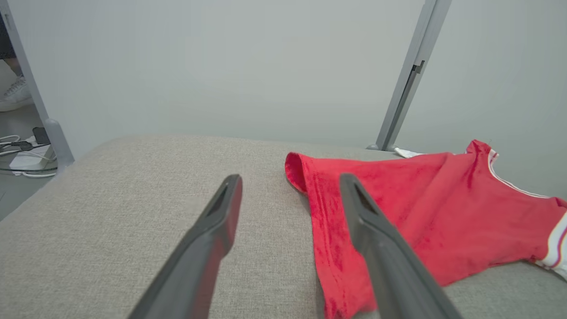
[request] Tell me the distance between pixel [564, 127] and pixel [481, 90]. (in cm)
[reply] 37.8
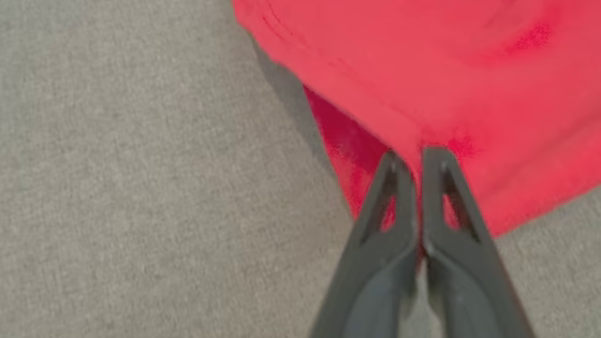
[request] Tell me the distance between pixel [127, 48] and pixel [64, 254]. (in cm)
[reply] 10.9
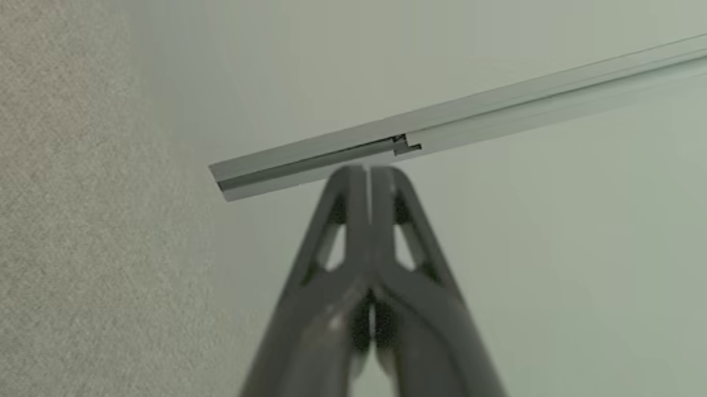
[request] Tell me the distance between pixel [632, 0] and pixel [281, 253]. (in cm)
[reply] 53.8
